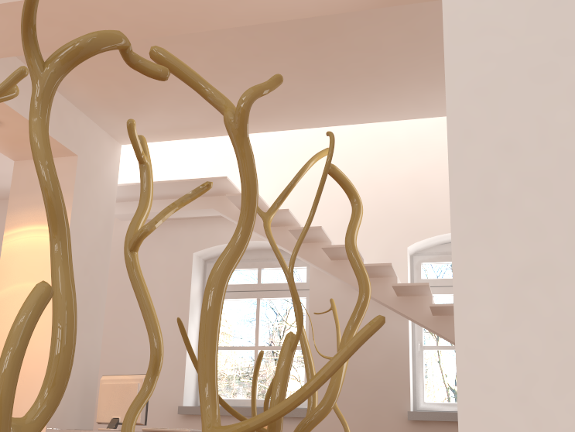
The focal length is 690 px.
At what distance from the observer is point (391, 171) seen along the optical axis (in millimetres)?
7132

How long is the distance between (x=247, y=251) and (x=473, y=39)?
7.37 meters

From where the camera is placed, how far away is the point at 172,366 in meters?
7.09

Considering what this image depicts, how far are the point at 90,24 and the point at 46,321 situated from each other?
101 inches

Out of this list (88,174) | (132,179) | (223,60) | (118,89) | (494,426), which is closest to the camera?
(494,426)

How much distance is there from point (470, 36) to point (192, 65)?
16.5 feet

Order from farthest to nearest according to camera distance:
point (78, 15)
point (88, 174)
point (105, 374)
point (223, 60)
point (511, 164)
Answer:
point (105, 374)
point (88, 174)
point (223, 60)
point (78, 15)
point (511, 164)

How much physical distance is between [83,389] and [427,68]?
379cm

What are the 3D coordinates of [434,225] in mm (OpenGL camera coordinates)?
(1461, -98, -6845)

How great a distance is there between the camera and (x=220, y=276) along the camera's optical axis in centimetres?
57

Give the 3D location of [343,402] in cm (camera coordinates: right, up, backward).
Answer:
(54, -180, -654)

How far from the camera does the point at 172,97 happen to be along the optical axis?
566cm

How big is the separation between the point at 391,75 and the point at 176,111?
6.13 ft

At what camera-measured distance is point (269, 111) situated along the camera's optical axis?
19.2 ft

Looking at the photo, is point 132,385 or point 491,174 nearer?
point 491,174

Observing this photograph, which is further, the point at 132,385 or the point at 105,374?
the point at 105,374

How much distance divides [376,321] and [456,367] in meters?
0.24

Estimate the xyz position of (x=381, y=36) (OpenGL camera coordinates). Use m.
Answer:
(0.64, 1.22, -4.74)

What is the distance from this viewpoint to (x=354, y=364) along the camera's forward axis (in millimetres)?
6623

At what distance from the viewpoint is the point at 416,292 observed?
5846 mm

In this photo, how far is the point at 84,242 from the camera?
5864mm

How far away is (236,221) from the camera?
21.9ft

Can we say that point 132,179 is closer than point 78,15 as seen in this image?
No
